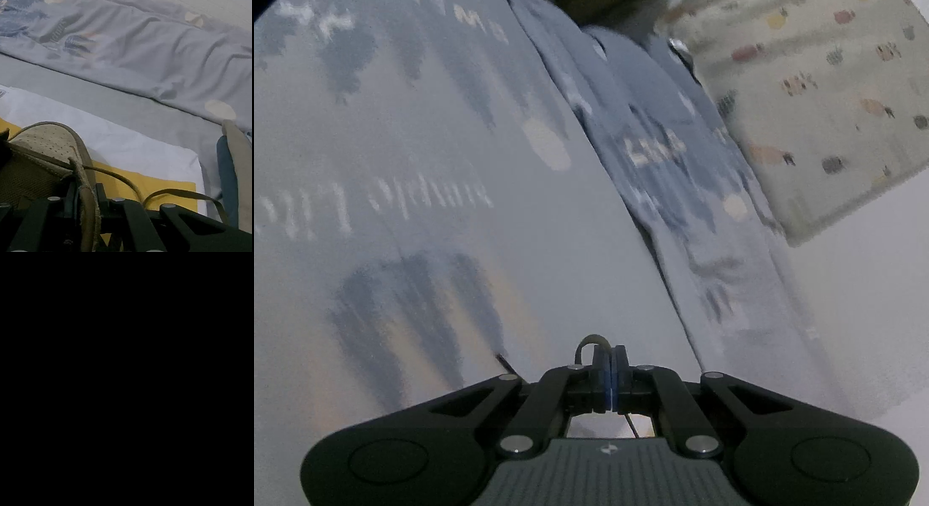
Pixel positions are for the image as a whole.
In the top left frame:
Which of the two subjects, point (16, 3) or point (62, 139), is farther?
point (16, 3)

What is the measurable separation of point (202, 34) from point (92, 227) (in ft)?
2.781

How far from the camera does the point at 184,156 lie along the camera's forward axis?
32.7 cm

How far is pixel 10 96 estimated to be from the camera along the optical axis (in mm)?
304

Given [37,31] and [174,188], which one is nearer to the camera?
[174,188]

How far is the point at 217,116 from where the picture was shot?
597mm

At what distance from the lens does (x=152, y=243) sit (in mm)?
63

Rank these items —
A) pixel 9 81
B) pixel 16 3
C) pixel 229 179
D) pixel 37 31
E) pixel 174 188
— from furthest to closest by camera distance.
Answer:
pixel 16 3 → pixel 37 31 → pixel 9 81 → pixel 229 179 → pixel 174 188

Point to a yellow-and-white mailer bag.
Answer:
[126, 141]

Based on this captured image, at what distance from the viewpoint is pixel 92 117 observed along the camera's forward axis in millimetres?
334

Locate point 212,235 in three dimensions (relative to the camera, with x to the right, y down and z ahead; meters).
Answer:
(0.029, 0.035, 0.066)

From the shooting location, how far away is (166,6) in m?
0.966

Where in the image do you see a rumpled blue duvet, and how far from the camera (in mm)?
(117,41), 689 mm

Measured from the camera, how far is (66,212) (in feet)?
0.280

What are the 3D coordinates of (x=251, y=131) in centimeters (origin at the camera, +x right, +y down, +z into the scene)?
(21.3, 0.7, 35.2)

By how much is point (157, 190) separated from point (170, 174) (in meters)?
0.038

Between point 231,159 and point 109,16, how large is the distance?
625 mm

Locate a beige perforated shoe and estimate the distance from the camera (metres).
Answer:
(52, 142), 0.202 metres

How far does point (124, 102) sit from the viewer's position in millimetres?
481

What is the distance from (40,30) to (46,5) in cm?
15.8
